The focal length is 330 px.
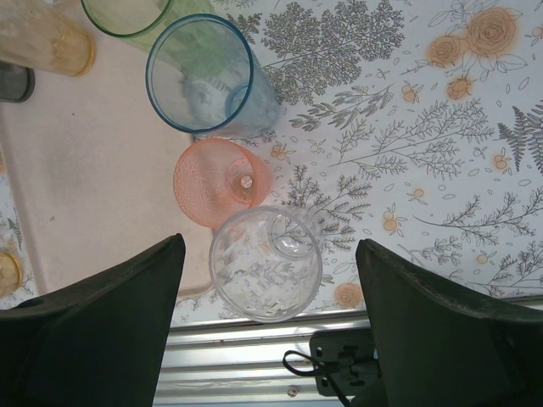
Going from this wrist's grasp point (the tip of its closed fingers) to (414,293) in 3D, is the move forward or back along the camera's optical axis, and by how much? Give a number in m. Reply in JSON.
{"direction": "back", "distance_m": 0.061}

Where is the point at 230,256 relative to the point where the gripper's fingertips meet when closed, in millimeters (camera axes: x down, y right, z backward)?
(23, -31, -107)

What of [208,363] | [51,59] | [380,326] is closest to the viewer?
[380,326]

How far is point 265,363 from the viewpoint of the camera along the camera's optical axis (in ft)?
1.29

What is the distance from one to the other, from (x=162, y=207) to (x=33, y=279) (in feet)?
0.76

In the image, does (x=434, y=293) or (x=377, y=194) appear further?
(x=377, y=194)

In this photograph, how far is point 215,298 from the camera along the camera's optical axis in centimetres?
39.9

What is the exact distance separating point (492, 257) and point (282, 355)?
24.7 cm

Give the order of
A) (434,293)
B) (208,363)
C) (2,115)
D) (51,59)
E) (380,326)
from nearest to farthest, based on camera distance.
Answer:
(434,293), (380,326), (51,59), (208,363), (2,115)

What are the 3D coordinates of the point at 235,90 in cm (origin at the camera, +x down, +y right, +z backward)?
(-12.4, -4.2, -36.8)

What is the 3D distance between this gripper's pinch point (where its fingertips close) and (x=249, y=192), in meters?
0.23

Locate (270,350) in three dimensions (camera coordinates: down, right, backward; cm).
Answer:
(17.4, -0.4, -38.9)

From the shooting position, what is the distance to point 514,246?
12.66 inches

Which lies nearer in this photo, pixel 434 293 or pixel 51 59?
pixel 434 293

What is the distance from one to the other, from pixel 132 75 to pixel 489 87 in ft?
1.26

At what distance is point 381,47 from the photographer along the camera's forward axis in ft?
1.10

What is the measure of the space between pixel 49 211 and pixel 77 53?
0.21m

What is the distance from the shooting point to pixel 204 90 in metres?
0.32

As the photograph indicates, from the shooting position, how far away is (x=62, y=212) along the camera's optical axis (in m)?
0.44

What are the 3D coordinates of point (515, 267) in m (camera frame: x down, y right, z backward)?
(0.064, 0.237, -0.323)

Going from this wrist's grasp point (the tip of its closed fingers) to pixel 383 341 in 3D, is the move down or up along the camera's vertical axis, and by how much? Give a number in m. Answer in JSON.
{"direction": "down", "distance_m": 0.028}

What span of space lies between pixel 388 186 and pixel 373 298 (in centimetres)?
24.1

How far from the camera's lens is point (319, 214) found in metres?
0.36

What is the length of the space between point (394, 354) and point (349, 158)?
0.27 m

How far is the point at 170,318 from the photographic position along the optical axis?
0.13 meters

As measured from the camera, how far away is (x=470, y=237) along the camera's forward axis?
12.99 inches

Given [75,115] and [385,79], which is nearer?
[385,79]
